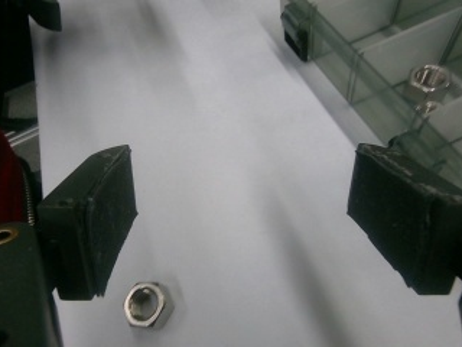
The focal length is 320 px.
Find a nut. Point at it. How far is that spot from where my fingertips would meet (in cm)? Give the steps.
Where the fingertips would meet: at (245, 191), depth ≈ 11.2 cm
Nut: at (147, 305), depth ≈ 15.9 cm
Ahead = object depth - fingertip depth = 15.9 - 11.2 = 4.7 cm
Right of the fingertips ≈ -4.6 cm
Down from the fingertips ≈ 6.1 cm
Total distance = sqrt(ahead^2 + right^2 + down^2) = sqrt(4.7^2 + (-4.6)^2 + 6.1^2) = 9.0 cm
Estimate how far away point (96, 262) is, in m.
0.073
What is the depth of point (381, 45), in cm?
16.1
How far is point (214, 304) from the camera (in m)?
0.154
